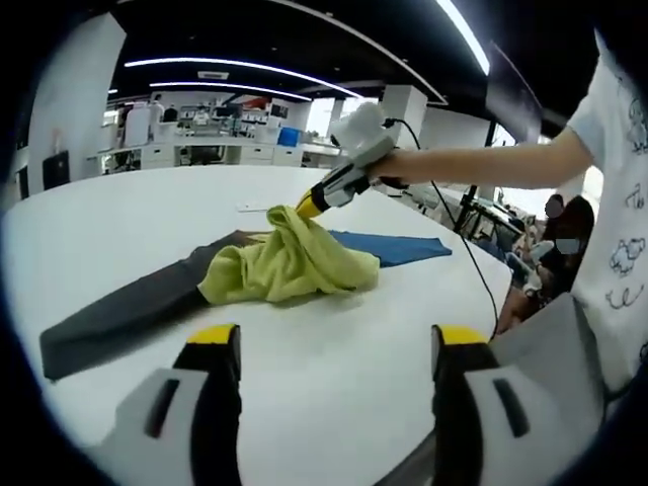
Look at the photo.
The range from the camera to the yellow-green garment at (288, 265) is 30.5 centimetres.
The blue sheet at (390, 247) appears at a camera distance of 51.5 centimetres.
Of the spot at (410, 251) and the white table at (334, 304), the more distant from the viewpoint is the spot at (410, 251).
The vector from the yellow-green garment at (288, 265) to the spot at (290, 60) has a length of 541.2 centimetres.
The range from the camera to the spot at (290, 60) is 360.7 centimetres.
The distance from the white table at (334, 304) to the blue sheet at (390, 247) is 25.9 centimetres.
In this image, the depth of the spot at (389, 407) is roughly 17.2 centimetres.
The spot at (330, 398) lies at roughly 17.6 centimetres from the camera.
